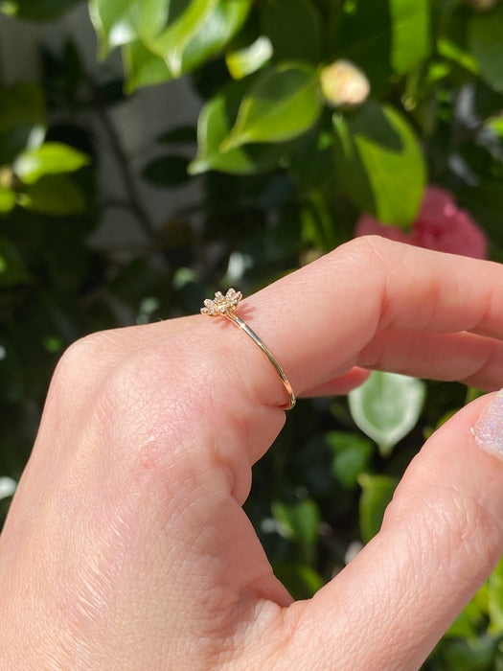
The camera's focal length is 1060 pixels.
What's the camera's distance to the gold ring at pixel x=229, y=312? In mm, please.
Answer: approx. 155 mm
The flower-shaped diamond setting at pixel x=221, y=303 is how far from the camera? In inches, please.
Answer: approx. 6 in
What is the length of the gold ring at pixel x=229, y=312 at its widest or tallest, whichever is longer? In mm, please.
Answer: approx. 19 mm
